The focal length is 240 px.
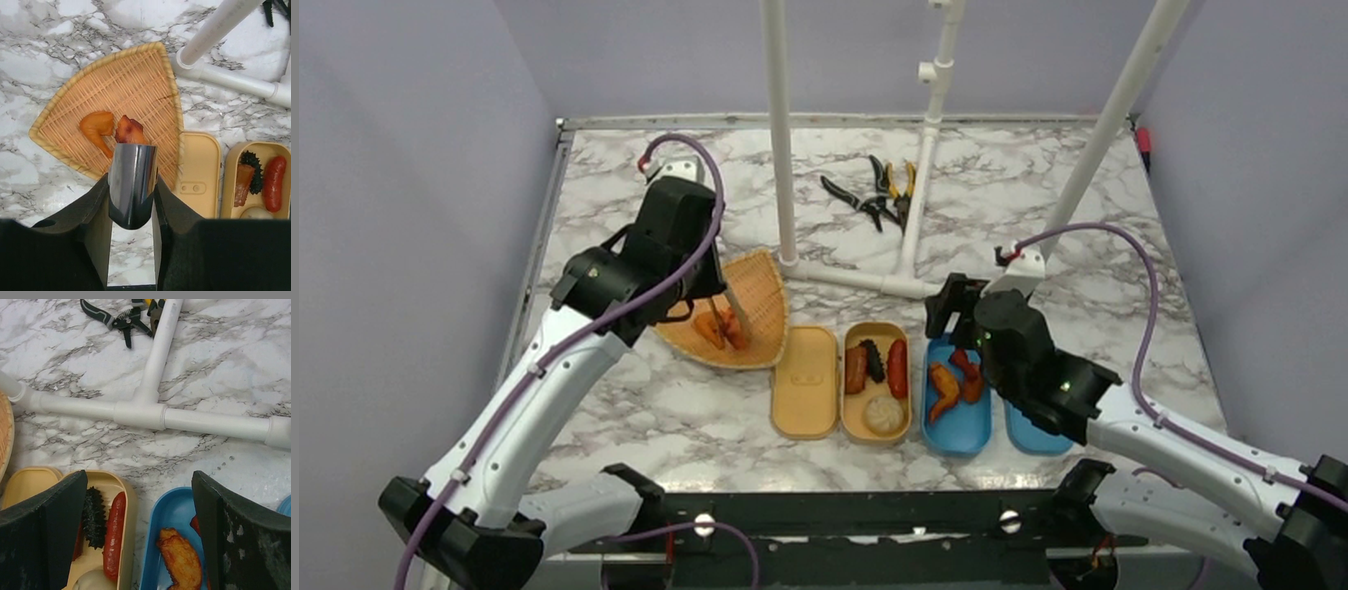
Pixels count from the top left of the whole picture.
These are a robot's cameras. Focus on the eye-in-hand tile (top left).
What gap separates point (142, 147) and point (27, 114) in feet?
1.020

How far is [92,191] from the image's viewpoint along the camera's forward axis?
0.360ft

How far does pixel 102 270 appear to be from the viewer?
3.88 inches

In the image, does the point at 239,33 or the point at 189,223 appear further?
the point at 239,33

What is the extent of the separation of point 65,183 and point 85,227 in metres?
0.327

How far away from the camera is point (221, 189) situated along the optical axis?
408 millimetres

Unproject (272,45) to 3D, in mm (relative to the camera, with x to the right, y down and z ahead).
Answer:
(222, -175, 415)

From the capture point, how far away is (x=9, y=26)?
1.165 ft

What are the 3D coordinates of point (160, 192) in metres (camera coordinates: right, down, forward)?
(0.007, 0.021, 0.108)

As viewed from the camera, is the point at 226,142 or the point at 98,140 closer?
the point at 98,140

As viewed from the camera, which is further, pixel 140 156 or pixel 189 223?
pixel 140 156

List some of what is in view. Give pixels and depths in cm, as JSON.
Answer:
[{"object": "fan-shaped wicker basket", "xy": [130, 79], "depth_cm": 36.8}]

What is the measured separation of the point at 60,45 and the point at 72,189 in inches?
8.91

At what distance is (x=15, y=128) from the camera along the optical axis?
14.25 inches

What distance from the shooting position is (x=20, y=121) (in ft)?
1.189

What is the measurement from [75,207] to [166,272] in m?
0.043

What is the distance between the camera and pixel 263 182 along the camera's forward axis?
0.404m

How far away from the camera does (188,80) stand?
0.397 metres
